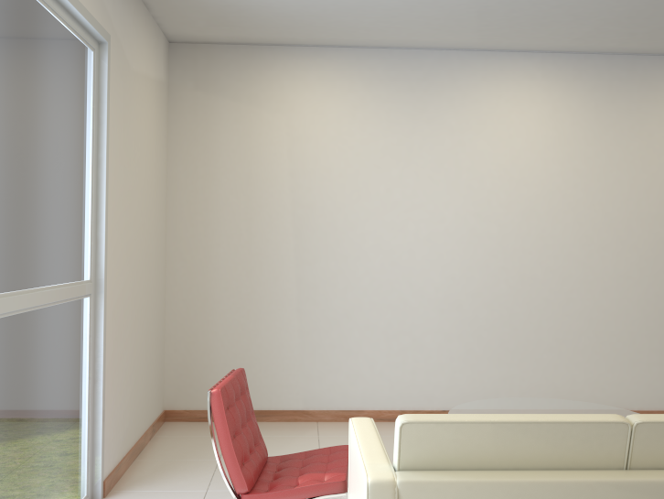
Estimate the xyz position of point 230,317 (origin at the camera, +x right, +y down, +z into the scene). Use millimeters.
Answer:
(-852, 570, 6858)

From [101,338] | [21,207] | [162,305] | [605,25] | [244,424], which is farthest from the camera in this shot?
[162,305]

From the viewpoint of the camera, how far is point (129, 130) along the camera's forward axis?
5329 mm

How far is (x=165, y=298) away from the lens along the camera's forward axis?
6815 mm

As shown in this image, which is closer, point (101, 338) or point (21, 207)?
point (21, 207)

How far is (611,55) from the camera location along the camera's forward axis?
6969 mm

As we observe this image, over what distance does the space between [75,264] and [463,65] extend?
395 cm

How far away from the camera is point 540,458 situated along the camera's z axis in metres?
2.70

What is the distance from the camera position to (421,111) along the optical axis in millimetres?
6909

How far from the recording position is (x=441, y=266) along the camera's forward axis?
6.92 metres

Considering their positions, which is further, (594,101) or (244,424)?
(594,101)

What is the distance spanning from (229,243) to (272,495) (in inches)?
132

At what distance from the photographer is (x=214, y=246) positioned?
6851mm

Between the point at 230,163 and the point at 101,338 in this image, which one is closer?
the point at 101,338

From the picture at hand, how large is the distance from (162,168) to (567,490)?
4.73 m

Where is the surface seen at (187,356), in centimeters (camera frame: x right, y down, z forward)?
(-122, 90, 685)

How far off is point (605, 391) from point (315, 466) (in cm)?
378

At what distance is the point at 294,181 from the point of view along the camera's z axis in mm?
6874

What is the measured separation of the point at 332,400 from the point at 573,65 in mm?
3555

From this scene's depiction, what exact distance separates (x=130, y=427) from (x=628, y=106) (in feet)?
15.9

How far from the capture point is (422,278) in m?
6.91

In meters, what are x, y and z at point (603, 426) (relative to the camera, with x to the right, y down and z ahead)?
(0.90, 0.58, 2.67)

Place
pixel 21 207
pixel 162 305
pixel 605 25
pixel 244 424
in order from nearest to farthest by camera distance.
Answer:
1. pixel 21 207
2. pixel 244 424
3. pixel 605 25
4. pixel 162 305
